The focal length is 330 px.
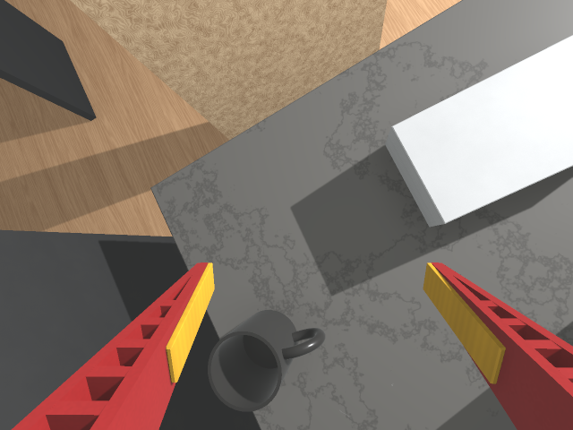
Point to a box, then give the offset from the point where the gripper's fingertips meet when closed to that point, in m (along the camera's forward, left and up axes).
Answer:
(490, 137), offset (0.177, -0.169, 0.089)

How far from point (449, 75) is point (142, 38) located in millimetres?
568

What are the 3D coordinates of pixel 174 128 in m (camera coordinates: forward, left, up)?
(1.459, 0.504, 0.388)

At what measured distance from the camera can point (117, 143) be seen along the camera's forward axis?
4.944 feet

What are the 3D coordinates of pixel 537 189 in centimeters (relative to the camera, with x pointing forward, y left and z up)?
(32.9, -25.4, 2.6)

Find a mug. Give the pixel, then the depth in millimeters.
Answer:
(253, 363), 362 millimeters

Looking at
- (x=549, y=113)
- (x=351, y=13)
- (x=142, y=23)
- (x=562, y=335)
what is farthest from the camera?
(x=351, y=13)

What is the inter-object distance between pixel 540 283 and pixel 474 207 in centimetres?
11.9

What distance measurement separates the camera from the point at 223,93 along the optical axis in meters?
0.92

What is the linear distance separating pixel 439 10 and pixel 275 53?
0.85 meters

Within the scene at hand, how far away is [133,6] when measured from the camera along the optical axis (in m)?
0.56

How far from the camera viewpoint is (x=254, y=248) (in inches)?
14.91

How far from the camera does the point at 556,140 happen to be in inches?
10.94

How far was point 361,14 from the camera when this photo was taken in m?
0.89

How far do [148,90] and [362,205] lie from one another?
57.68 inches

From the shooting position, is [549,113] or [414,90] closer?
[549,113]

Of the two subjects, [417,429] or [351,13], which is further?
[351,13]

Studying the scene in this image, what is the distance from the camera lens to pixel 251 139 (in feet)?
1.28

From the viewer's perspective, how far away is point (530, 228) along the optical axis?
1.073 ft
